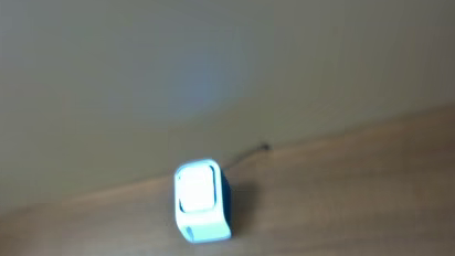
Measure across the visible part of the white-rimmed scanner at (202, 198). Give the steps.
Physical size ≈ 14.6 cm
Edges: (202, 160), (202, 242)
Size in the image = 242 − 160 = 82 px
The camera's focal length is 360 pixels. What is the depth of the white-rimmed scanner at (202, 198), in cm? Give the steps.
Depth = focal length × physical size ÷ size in the image = 360 × 14.6 ÷ 82 = 64.1 cm
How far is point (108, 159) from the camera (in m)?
0.782
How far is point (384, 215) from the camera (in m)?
0.538
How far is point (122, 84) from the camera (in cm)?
63.0
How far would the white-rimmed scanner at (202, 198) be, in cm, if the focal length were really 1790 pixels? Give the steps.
Depth = focal length × physical size ÷ size in the image = 1790 × 14.6 ÷ 82 = 318.7 cm
